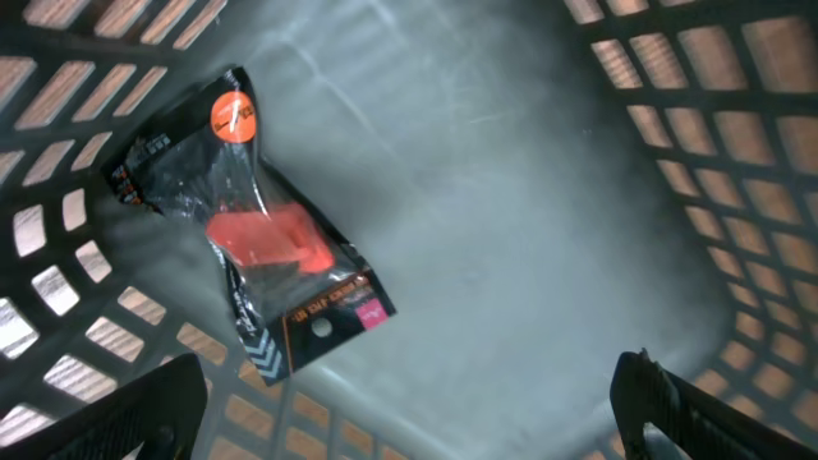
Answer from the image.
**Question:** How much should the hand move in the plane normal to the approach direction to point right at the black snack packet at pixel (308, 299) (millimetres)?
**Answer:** left by 54 and down by 59

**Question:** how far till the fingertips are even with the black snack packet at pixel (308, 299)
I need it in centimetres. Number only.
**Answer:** 11.3

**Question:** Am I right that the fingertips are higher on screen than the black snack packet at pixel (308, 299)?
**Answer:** no

